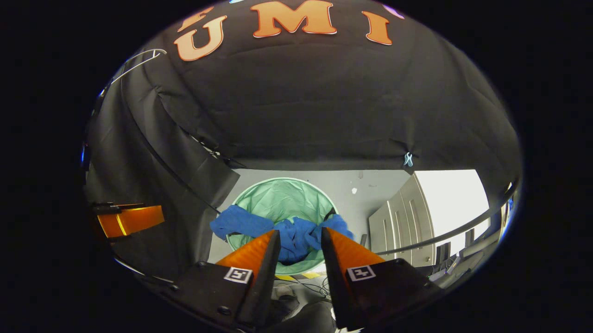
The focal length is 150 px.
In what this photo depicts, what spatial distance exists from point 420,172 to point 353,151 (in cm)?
62.1

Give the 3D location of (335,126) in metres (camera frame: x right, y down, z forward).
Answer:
(0.221, -0.297, 0.828)

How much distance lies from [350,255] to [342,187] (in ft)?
3.56

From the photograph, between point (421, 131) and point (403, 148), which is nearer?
point (421, 131)

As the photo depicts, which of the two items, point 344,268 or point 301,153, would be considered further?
point 301,153

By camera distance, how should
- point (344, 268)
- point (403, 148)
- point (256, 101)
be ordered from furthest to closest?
point (403, 148)
point (256, 101)
point (344, 268)

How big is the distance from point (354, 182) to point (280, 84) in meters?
0.96

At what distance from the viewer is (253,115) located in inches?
29.57

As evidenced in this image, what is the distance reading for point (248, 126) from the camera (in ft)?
2.67

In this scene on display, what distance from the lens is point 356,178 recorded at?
115.8cm

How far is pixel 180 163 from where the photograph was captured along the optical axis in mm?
693

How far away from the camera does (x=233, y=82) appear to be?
1.869 ft

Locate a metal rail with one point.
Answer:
(446, 235)

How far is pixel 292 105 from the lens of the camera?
71.1 centimetres

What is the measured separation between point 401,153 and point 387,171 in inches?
9.15

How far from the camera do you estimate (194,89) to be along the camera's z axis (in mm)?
542

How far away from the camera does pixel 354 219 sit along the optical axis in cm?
94.6

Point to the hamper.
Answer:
(284, 198)

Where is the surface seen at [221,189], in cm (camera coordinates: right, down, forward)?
(-60.5, 17.8, 105.6)
